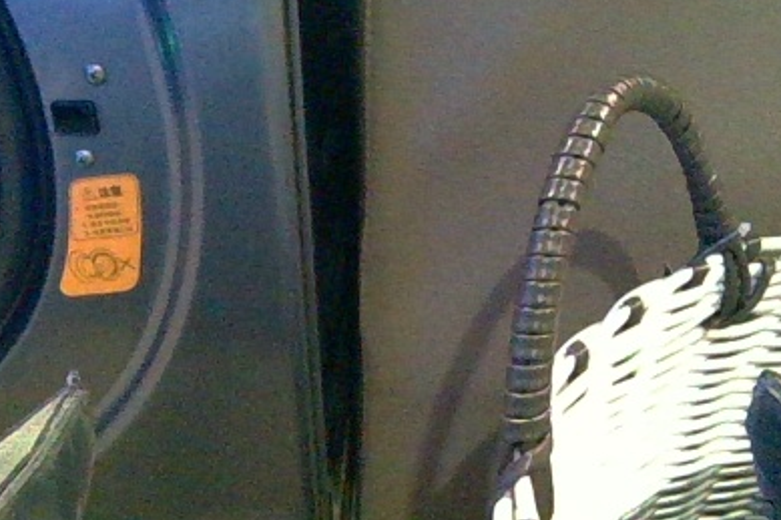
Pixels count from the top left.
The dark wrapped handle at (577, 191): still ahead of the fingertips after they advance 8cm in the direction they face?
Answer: yes
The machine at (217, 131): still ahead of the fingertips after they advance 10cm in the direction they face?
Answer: yes
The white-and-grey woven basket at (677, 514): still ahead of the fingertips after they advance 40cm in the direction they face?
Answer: no
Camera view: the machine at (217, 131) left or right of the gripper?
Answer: left
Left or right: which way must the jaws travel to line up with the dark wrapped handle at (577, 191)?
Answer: right
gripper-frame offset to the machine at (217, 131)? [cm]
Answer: 5.5cm left / 5.8cm down / 21.4cm forward
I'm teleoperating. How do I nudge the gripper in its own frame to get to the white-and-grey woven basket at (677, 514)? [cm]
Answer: 14.8cm right / 23.0cm down / 17.3cm forward
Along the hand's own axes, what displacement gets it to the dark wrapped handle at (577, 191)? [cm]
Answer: 5.3cm right / 2.6cm down / 10.5cm forward
